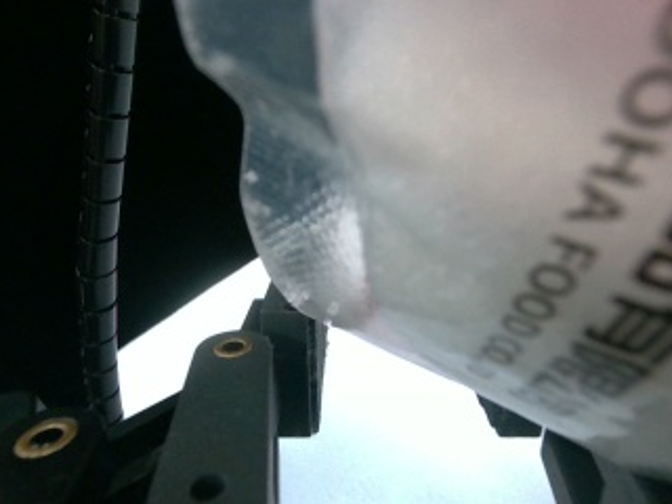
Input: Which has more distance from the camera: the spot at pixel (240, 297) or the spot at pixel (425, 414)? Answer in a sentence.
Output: The spot at pixel (240, 297) sits farther back.
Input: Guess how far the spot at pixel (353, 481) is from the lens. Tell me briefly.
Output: 9.6 in.
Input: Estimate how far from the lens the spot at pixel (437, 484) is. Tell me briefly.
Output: Depth: 8.9 in.
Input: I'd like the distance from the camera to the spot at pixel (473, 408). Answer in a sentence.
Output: I'd say 9.7 in.
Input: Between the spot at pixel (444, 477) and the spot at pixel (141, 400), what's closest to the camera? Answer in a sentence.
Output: The nearer one is the spot at pixel (444, 477).
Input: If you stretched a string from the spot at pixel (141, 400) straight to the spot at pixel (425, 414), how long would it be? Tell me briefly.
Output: Around 9.0 in, point to point.
